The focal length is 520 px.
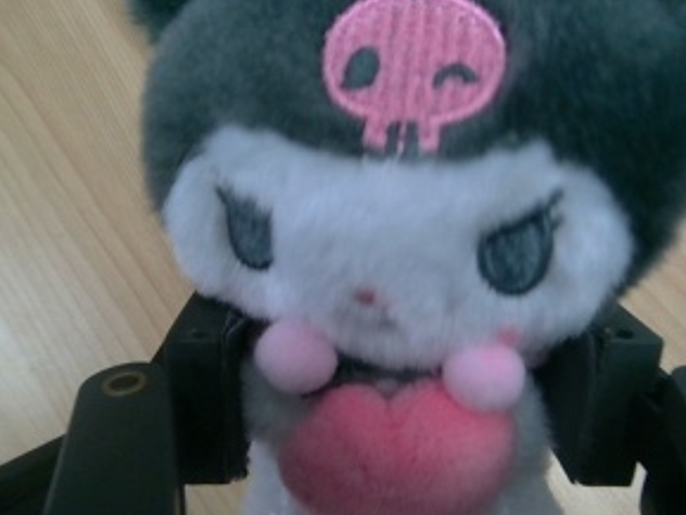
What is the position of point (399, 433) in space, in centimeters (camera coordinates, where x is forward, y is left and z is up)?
(6.8, -0.7, -2.3)

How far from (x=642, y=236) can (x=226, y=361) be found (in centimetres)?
5.9

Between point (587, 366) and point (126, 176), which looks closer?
point (587, 366)

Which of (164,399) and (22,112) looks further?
(22,112)

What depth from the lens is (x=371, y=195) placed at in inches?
2.72

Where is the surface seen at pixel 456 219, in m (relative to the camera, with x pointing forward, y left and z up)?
(0.069, -0.015, 0.005)

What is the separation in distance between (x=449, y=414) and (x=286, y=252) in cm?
3.1

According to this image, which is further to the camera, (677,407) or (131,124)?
(131,124)

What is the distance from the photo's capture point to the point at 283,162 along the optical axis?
71 mm

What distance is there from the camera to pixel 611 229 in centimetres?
6.8

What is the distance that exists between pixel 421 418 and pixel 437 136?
0.037 m

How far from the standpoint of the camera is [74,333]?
273 mm

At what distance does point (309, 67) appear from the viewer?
69mm

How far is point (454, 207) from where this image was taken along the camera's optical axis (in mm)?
69

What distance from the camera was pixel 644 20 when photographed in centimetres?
6.2

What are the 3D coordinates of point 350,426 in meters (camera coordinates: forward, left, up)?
(0.070, -0.001, -0.023)

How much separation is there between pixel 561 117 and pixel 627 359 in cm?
3.5

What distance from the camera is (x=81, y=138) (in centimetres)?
28.9

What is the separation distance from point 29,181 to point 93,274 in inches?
2.59

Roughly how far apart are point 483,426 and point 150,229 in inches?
9.80

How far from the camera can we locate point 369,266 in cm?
7.0
